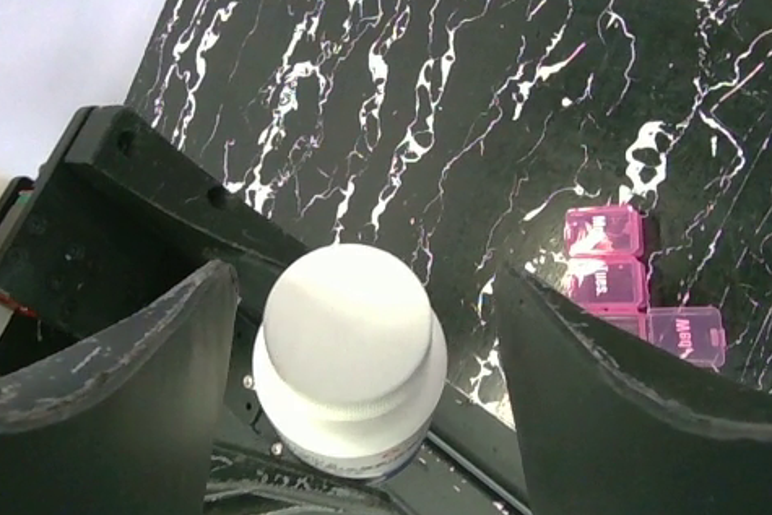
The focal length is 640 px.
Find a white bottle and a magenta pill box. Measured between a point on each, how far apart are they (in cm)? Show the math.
White bottle: at (350, 346), depth ≈ 14.0 cm
Magenta pill box: at (610, 229), depth ≈ 35.1 cm
Offset across the image ≈ 13.7 cm
Depth offset = 35.1 − 14.0 = 21.1 cm
Straight-line distance = √(offset across the image² + depth offset²) = √(13.7² + 21.1²) = 25.2 cm
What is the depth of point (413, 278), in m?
0.15
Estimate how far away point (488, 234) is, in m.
0.42
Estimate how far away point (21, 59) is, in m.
0.65
